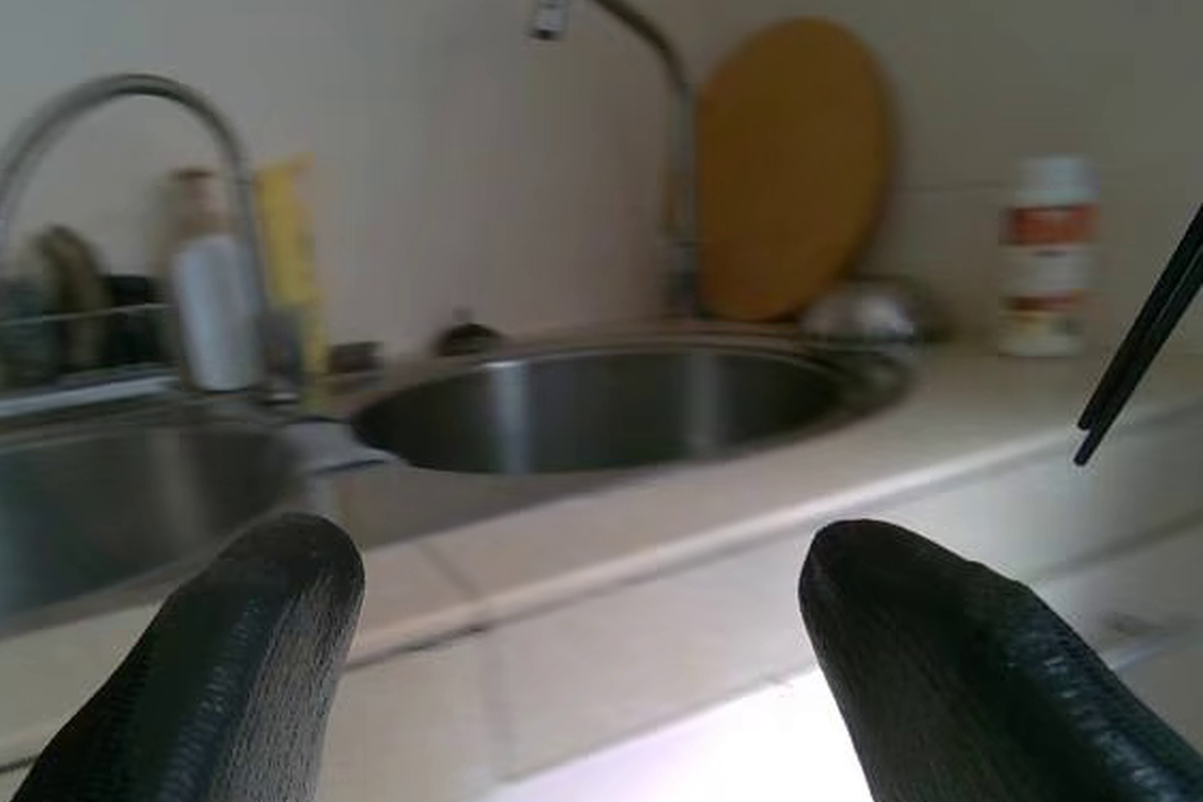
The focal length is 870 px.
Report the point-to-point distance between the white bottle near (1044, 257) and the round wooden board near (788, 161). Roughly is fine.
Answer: 0.27 m
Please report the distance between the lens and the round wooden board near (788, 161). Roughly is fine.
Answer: 0.80 m
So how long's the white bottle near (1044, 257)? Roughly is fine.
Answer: 0.13 m
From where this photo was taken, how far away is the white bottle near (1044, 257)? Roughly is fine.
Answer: 0.59 m
